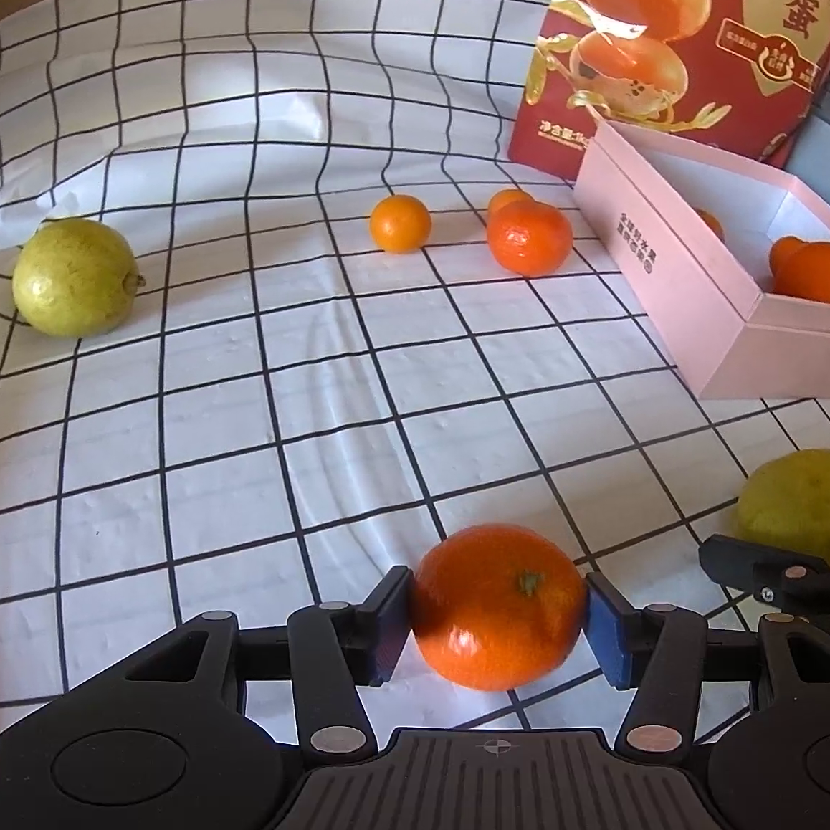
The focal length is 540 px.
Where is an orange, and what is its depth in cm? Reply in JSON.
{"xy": [499, 597], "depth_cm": 12.1}
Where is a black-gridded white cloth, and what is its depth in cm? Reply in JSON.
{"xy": [304, 406], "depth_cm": 20.4}
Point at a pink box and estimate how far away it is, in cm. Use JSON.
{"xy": [738, 342], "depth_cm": 22.1}
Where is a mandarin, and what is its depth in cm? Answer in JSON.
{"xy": [527, 235], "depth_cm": 26.1}
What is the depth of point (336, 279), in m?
0.25
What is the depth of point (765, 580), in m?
0.15
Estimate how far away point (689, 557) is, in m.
0.20
